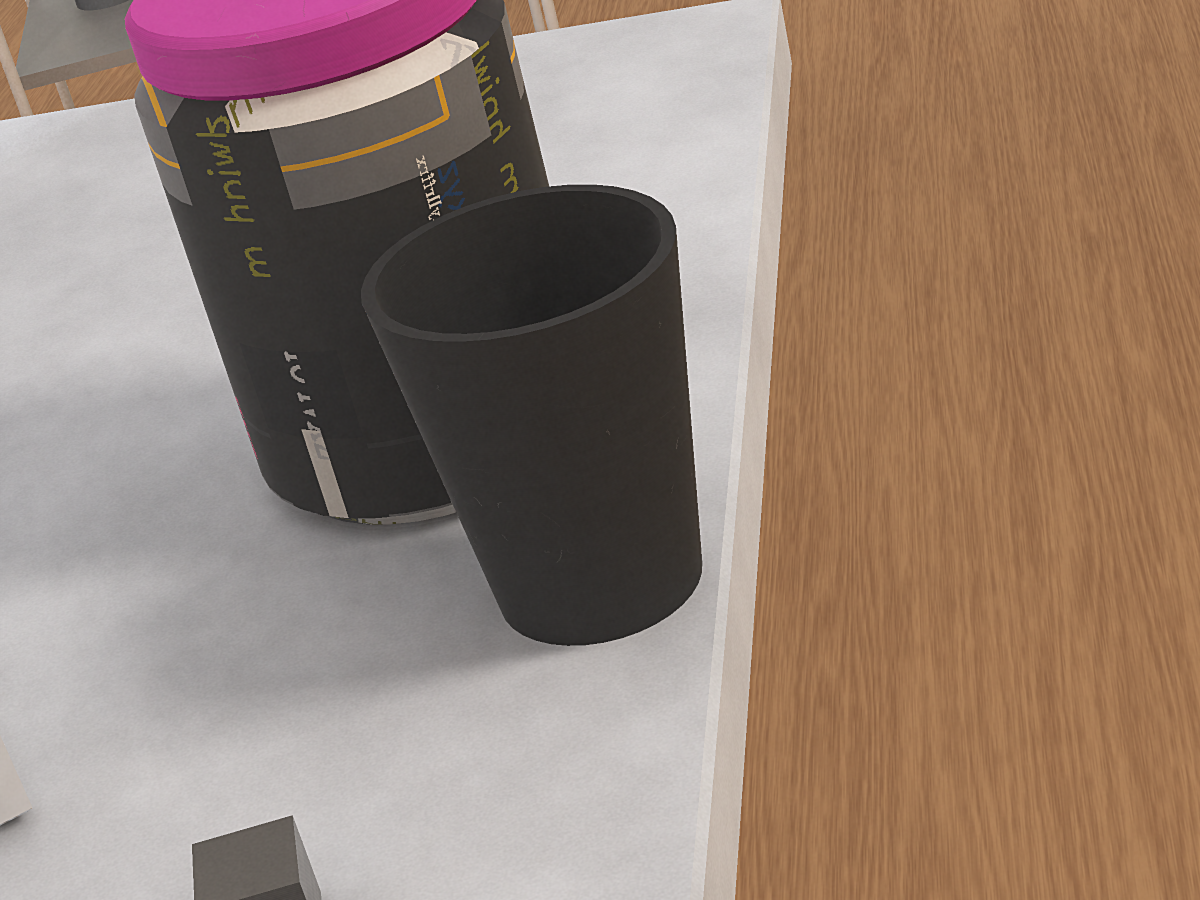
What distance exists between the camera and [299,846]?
0.421m

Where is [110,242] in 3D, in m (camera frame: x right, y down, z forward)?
(-0.159, -0.067, 0.727)

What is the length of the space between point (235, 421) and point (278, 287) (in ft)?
0.351

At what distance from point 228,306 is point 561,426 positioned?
0.110m

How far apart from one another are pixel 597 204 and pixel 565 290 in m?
0.023

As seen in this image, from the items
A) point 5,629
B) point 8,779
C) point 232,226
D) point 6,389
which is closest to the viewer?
point 8,779

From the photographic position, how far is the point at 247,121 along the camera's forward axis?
1.590 ft

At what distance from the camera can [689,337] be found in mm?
591

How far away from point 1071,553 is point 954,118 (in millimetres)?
846

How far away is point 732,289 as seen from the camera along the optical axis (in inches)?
23.98

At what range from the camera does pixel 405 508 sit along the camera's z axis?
533 millimetres

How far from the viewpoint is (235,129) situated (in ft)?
1.592

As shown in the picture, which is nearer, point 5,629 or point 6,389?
point 5,629

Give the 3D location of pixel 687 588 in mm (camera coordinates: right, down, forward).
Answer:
(19, 30, 489)

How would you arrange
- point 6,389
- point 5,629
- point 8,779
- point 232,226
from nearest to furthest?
point 8,779 < point 232,226 < point 5,629 < point 6,389

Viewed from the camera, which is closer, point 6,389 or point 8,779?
point 8,779

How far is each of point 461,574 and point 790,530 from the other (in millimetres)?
1347

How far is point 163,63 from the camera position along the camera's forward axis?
19.29 inches

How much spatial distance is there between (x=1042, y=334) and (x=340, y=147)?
161.4 centimetres

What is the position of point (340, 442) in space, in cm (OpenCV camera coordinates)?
(-6.1, -0.2, 52.6)

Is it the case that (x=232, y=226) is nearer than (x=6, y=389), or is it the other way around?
(x=232, y=226)

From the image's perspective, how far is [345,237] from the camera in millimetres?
496

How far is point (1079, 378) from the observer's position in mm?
1956
